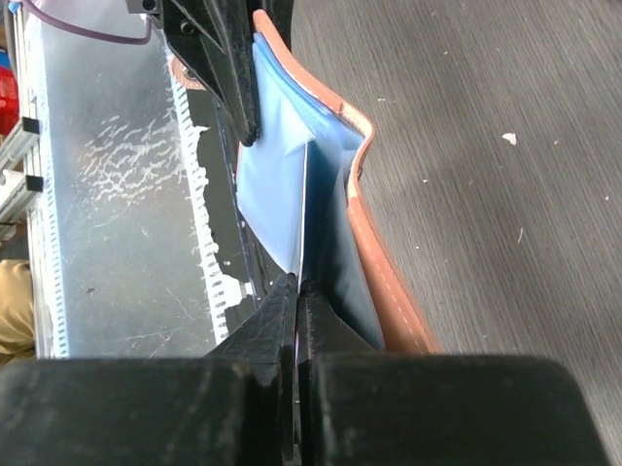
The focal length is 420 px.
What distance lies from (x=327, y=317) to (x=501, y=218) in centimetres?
21.3

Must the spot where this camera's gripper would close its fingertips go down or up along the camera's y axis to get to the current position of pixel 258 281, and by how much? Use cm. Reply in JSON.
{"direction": "down", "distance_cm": 2.6}

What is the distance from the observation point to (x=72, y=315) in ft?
2.05

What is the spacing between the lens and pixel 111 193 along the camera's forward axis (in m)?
0.58

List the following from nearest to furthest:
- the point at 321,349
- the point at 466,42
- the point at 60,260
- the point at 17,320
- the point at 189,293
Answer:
1. the point at 321,349
2. the point at 466,42
3. the point at 189,293
4. the point at 60,260
5. the point at 17,320

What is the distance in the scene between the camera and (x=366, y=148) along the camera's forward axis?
4.89 inches

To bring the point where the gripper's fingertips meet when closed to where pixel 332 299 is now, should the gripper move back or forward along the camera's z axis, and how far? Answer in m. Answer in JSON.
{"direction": "back", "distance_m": 0.026}

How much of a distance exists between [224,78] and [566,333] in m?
0.24

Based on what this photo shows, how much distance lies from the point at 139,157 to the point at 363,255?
0.50 m

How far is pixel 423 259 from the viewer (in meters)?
0.31

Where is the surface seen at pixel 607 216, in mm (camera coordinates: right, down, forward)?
(172, -10, 243)

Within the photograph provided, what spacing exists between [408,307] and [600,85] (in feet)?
0.78

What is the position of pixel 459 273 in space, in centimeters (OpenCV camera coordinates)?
(10.3, 2.8, 29.2)

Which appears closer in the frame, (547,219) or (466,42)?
(547,219)

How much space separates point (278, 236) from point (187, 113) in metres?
0.37

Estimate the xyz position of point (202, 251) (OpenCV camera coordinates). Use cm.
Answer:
(-11.7, 2.0, 45.3)

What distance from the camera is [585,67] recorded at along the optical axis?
0.26 m

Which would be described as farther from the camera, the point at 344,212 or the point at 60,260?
the point at 60,260

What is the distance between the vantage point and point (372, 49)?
1.141ft

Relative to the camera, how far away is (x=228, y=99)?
17.3 cm

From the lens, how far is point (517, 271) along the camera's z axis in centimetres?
27.0

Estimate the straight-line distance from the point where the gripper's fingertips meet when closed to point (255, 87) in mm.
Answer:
78

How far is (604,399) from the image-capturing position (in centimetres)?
23.7

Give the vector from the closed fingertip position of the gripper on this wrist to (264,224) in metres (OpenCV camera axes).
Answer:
(-0.015, -0.023, 0.025)

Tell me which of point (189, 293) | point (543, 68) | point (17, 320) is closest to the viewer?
point (543, 68)

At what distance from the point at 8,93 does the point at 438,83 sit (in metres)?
3.32

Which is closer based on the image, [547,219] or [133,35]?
[547,219]
